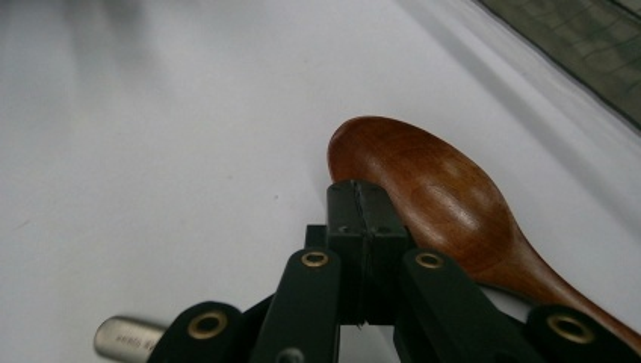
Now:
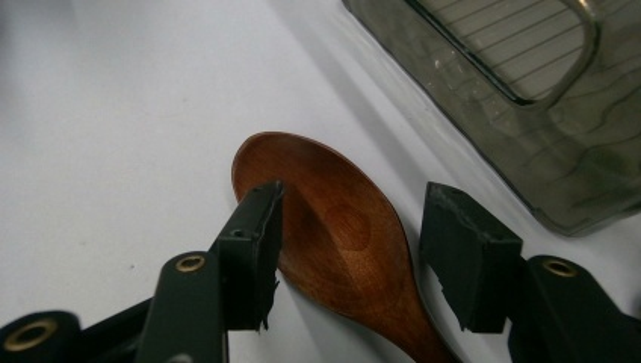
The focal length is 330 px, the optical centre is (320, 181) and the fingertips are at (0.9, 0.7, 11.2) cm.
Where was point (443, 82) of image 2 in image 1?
[560, 37]
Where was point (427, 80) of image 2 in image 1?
[539, 38]
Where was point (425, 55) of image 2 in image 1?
[542, 13]
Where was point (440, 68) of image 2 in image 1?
[559, 25]
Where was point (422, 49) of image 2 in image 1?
[538, 8]
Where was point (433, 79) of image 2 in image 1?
[547, 36]
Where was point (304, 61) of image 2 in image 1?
[413, 27]
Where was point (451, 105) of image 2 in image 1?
[567, 59]
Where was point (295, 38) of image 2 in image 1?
[402, 8]
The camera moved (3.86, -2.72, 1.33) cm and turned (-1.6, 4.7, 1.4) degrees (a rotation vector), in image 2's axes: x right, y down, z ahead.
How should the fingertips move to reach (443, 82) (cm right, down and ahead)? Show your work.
Match in image 1: (560, 37)
Lens distortion: small
Corrected for the turn = (560, 37) rotated by (1.6, -4.7, -1.4) degrees = (520, 29)
Shift in x = 520 - 443 = 77 px
Pixels from centre = 520 - 320 = 200 px
Depth = (focal length * move right - pixels from centre * move ahead) / shift = (330 * 3.86 - 200 * 1.33) / 77 = (1273.8 - 266) / 77 = 1007.8 / 77 = 13.1 cm
Right of the camera = (x - centre x) * depth / focal length = (443 - 320) * 13.1 / 330 = 4.9 cm
Down from the camera = (y - centre y) * depth / focal length = (82 - 181) * 13.1 / 330 = -3.9 cm
Offset = (right, down, depth) - fingertips = (4.9, -3.9, 13.1) - (0.9, 0.7, 11.2) = (4.0, -4.6, 1.9) cm
If I closed now, would that point be between the fingertips? no
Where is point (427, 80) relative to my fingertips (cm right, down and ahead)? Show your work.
Match in image 1: (539, 38)
Lens distortion: small
Corrected for the turn = (539, 38) rotated by (1.6, -4.7, -1.4) degrees = (501, 29)
Shift in x = 501 - 427 = 74 px
Pixels from centre = 501 - 320 = 181 px
Depth = (focal length * move right - pixels from centre * move ahead) / shift = (330 * 3.86 - 181 * 1.33) / 74 = (1273.8 - 240.73) / 74 = 1033.07 / 74 = 14.0 cm
Right of the camera = (x - centre x) * depth / focal length = (427 - 320) * 14.0 / 330 = 4.5 cm
Down from the camera = (y - centre y) * depth / focal length = (80 - 181) * 14.0 / 330 = -4.3 cm
Offset = (right, down, depth) - fingertips = (4.5, -4.3, 14.0) - (0.9, 0.7, 11.2) = (3.6, -5.0, 2.8) cm
If I closed now, would that point be between the fingertips? no
